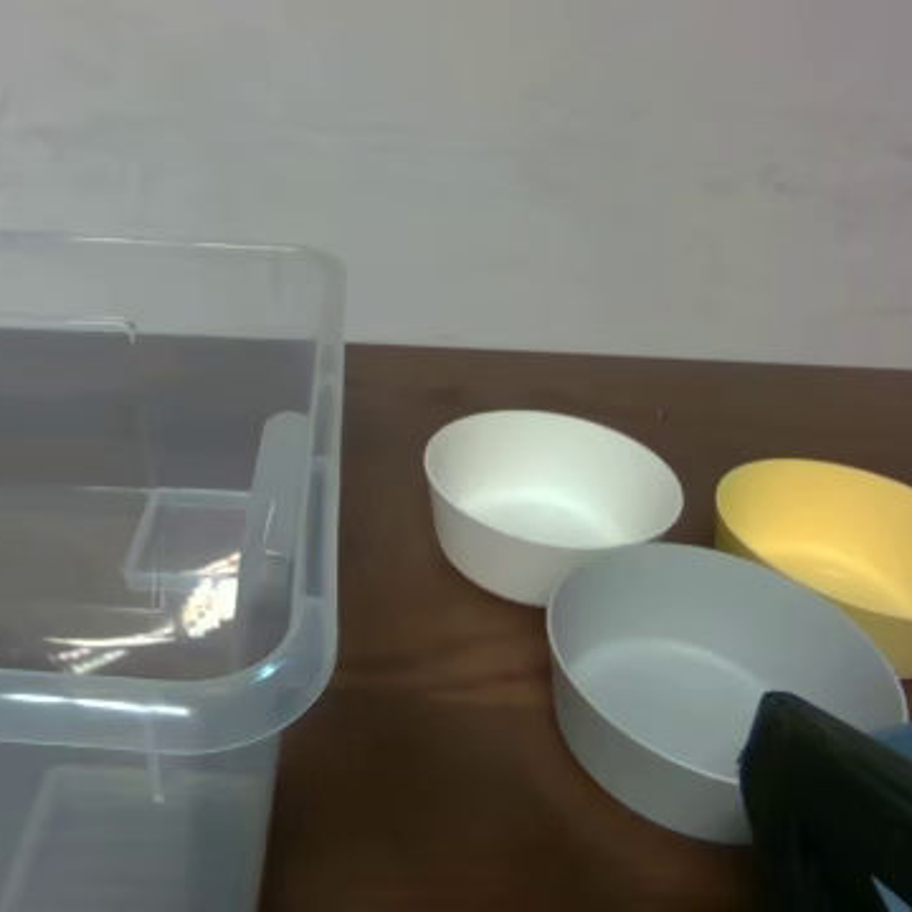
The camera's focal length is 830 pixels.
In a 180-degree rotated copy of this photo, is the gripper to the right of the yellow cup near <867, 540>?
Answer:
yes
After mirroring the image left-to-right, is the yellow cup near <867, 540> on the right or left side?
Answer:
left
